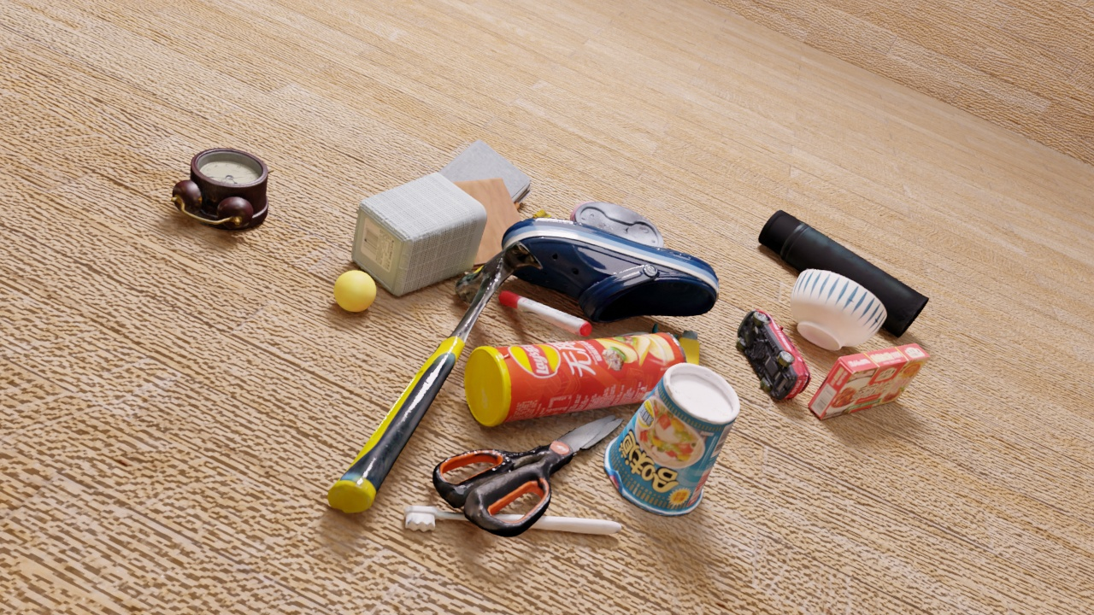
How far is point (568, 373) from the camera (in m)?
0.709
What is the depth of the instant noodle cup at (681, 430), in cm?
69.3
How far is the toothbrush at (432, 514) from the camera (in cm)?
61.8
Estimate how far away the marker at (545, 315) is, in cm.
80.2
